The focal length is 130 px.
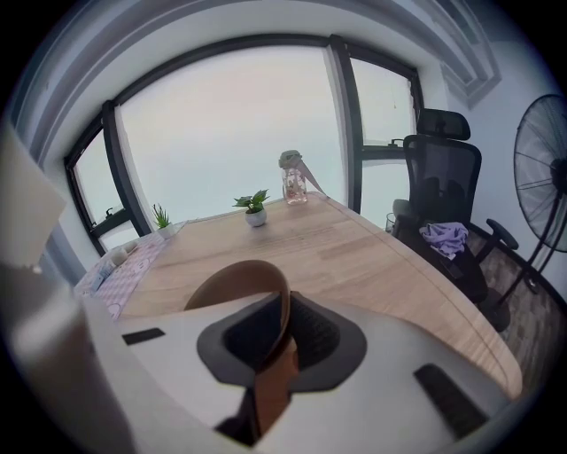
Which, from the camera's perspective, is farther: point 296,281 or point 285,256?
point 285,256

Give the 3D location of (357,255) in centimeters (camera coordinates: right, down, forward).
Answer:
(12.3, 5.2, 21.4)

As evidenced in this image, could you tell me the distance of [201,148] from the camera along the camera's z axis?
0.682m

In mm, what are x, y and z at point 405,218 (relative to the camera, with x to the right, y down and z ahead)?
(448, -29, 408)

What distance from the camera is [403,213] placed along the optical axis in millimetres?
426

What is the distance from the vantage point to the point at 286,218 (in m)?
0.392

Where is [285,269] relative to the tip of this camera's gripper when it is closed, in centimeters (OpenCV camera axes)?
(0.5, 2.0, 11.3)

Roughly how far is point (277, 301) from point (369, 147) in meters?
1.153

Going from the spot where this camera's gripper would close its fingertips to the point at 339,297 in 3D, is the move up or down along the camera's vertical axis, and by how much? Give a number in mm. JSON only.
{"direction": "down", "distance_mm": 40}

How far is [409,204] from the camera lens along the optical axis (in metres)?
0.487

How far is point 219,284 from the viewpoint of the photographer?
145mm

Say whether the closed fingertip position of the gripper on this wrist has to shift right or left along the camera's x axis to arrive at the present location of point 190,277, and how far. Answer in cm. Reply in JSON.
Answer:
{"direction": "left", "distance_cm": 19.1}

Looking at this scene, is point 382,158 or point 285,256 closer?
point 285,256

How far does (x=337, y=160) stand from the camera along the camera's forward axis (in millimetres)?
873

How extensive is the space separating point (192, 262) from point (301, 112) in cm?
97.2

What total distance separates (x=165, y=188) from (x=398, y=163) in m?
1.901

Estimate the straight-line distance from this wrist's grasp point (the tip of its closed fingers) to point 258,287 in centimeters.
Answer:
4.5

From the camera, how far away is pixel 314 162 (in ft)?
2.806

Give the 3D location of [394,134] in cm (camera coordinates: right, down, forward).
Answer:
(92.0, -78.7, 81.7)

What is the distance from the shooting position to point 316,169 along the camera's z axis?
0.879 metres

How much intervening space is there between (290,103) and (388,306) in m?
1.028

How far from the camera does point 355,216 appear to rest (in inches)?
13.06

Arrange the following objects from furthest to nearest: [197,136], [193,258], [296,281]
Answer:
[197,136], [193,258], [296,281]

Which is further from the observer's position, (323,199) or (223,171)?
(223,171)

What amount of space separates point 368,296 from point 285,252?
0.161 m

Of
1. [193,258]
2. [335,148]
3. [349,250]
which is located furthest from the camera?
[335,148]

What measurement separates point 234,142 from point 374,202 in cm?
118.4
